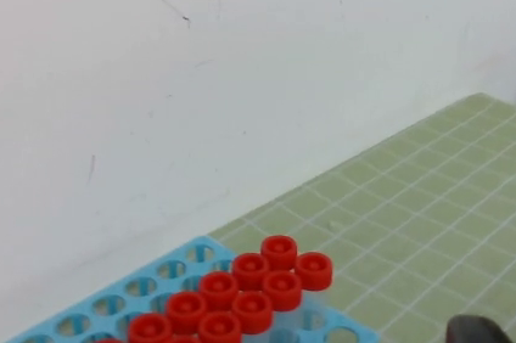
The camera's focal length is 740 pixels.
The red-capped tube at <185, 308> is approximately 2.6 cm in width.
